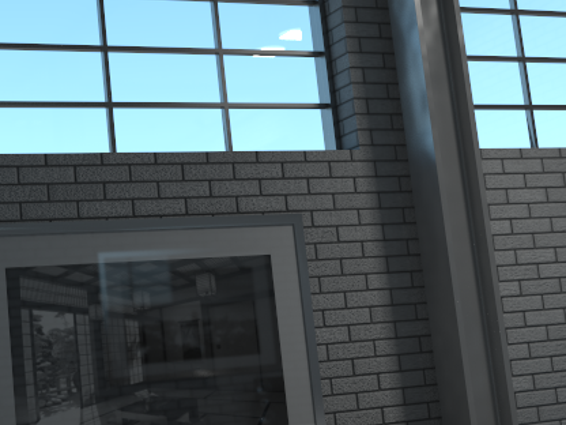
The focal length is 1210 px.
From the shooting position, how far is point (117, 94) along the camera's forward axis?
5.14 metres

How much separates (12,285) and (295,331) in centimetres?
123

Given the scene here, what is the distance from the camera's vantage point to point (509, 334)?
564 centimetres

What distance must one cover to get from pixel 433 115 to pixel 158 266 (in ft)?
4.52

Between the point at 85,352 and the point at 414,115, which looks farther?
the point at 414,115

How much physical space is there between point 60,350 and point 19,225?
0.51 m

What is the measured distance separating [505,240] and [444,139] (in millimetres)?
646

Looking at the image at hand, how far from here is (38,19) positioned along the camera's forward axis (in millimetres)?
5025

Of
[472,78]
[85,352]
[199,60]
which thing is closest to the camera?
[85,352]

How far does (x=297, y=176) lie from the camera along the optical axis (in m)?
5.26

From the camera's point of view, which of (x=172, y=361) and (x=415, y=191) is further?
(x=415, y=191)

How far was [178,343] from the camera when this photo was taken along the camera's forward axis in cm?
485

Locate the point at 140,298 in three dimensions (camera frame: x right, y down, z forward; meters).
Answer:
(-0.57, 0.35, 4.81)

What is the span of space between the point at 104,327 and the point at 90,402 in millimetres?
294

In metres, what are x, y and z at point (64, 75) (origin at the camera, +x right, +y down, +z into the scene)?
(-0.92, -0.58, 5.04)

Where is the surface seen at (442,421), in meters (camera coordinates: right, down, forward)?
(0.68, 0.89, 5.27)

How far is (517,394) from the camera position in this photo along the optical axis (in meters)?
5.60

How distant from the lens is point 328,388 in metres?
5.15

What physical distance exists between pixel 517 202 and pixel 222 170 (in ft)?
5.02

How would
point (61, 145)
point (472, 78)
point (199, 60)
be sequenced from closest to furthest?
point (61, 145) → point (199, 60) → point (472, 78)

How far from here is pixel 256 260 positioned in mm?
5081

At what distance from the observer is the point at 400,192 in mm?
5497

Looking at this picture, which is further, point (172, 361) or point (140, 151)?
point (140, 151)
